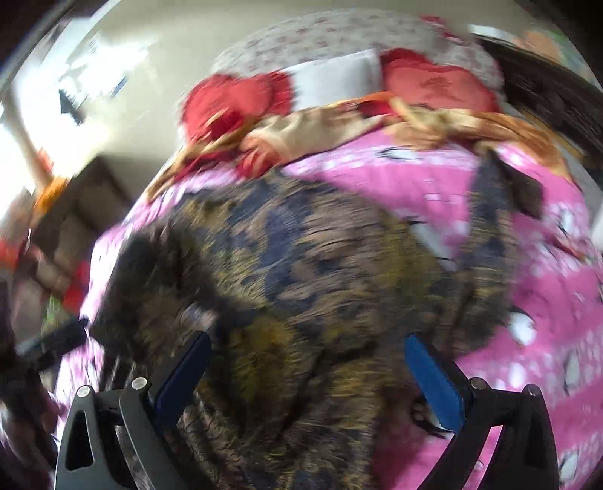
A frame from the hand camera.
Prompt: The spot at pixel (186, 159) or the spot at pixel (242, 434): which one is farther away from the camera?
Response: The spot at pixel (186, 159)

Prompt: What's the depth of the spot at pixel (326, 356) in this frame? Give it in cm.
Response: 17.1 cm

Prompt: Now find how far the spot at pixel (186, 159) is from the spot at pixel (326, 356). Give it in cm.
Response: 37.3 cm

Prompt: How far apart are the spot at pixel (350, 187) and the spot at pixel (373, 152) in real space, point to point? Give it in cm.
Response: 8.1 cm

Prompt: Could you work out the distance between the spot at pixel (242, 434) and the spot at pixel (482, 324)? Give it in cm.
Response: 19.5 cm

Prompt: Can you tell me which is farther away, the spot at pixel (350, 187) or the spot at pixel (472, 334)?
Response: The spot at pixel (350, 187)

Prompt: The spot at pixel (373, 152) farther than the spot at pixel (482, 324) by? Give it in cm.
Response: 14.7 cm

